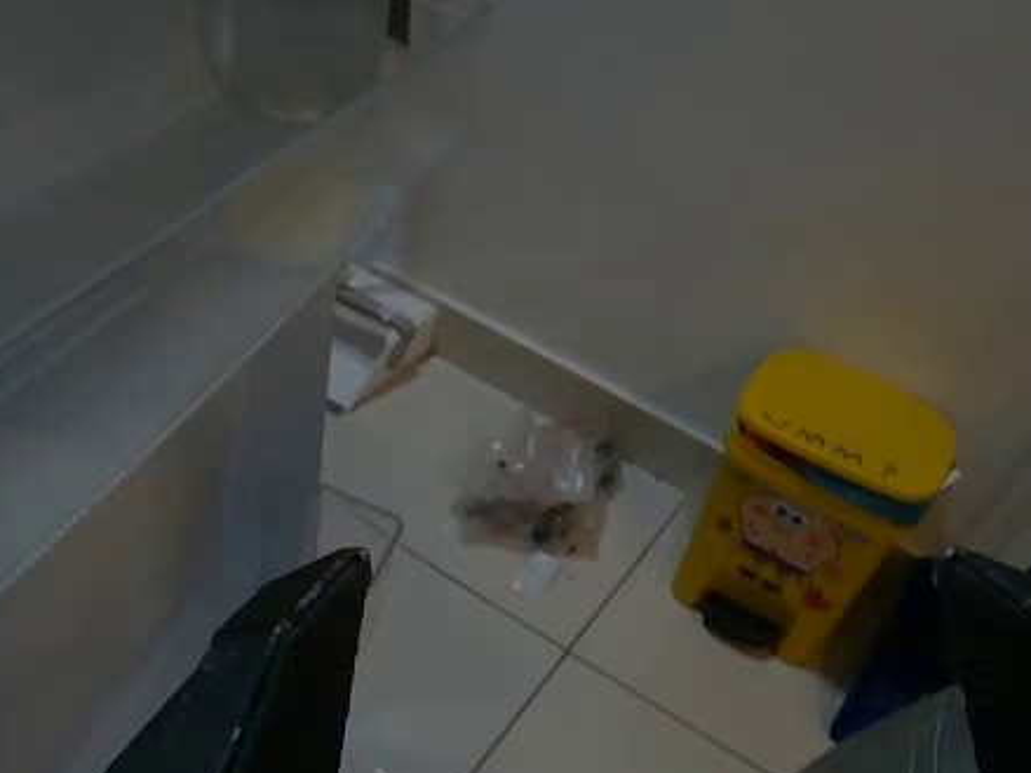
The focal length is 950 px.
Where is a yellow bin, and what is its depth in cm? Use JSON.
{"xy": [839, 456], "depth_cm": 95.5}
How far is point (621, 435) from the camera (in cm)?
131.0
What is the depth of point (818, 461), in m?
0.957
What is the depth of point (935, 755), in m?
0.364
